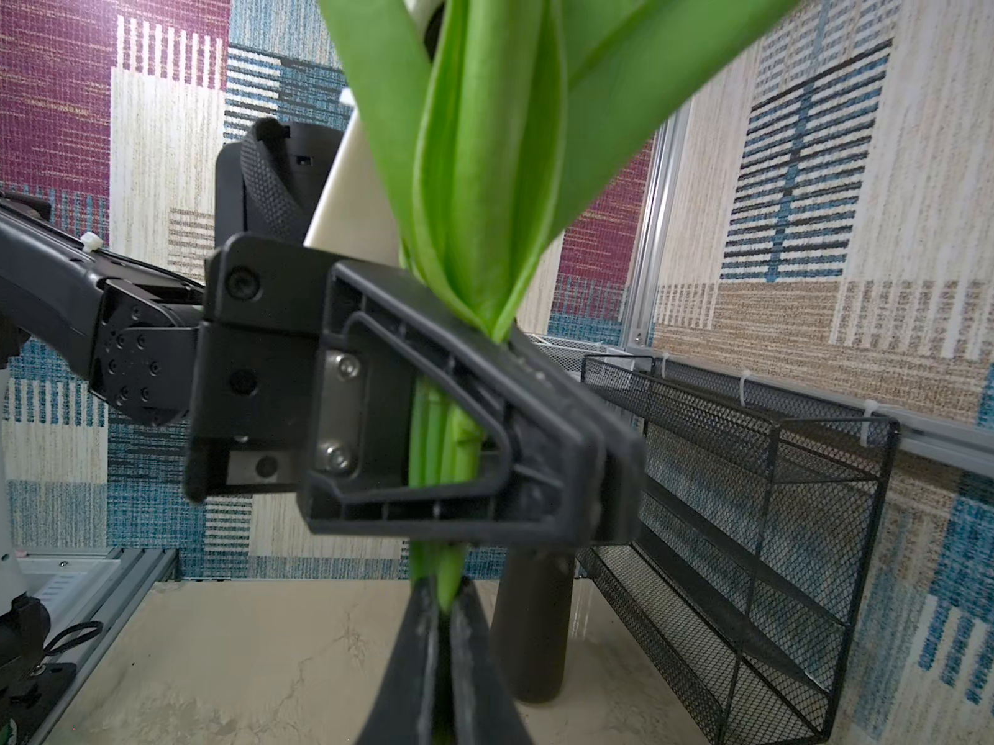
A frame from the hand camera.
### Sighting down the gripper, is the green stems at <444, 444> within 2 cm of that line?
No

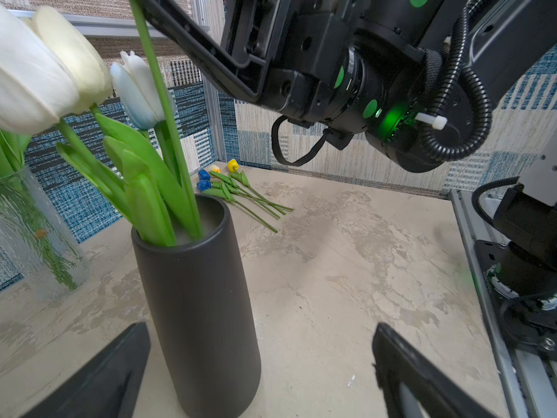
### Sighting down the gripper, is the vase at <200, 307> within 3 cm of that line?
No

